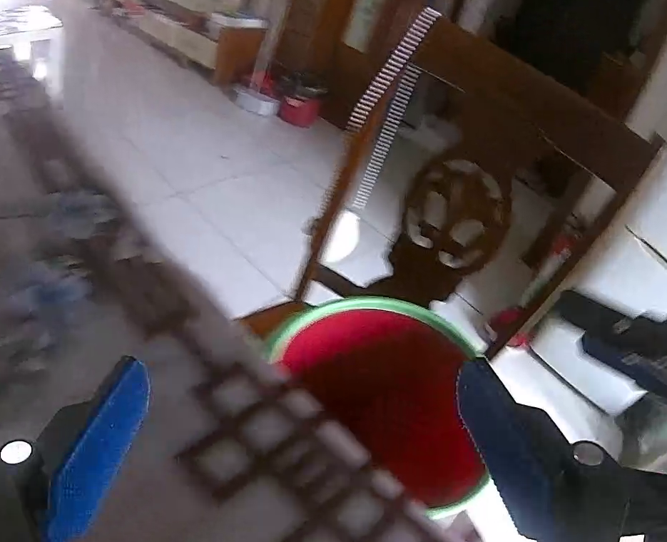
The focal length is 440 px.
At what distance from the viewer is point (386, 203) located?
1.939 meters

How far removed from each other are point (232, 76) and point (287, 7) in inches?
20.99

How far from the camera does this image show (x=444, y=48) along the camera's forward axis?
53.9cm

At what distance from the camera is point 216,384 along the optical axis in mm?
253

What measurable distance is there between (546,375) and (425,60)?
4.421 feet

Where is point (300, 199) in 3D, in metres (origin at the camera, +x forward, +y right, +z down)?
(1.769, -0.132, -0.291)

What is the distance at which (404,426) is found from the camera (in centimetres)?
51.6

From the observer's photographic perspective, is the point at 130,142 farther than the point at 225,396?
Yes

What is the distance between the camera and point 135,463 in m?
0.201

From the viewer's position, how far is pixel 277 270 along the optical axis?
1.433 m

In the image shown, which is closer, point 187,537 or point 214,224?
point 187,537

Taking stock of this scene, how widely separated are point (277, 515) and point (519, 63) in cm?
57.9

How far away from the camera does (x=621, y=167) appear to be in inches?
18.45

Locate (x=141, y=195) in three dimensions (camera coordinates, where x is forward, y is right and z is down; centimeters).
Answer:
(147.3, -69.6, -27.0)

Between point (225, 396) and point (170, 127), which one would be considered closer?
point (225, 396)

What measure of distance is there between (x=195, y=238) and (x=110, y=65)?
5.376 feet

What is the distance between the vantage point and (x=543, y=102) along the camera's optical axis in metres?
0.505
